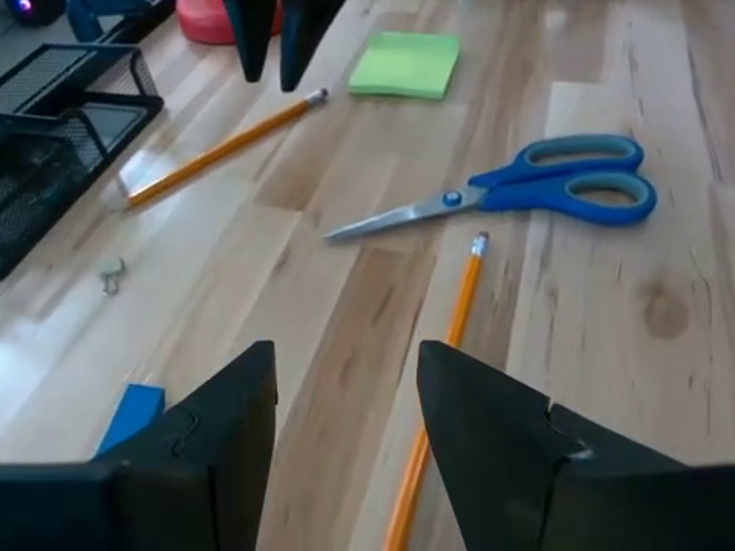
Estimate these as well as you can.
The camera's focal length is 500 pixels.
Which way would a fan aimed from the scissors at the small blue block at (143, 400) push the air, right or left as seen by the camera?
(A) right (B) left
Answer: (B)
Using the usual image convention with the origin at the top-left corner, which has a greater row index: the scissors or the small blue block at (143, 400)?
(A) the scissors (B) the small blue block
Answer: (B)
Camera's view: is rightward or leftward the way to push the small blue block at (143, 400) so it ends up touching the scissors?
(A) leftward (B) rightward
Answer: (B)
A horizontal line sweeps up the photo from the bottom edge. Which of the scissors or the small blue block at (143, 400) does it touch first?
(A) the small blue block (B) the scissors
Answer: (A)
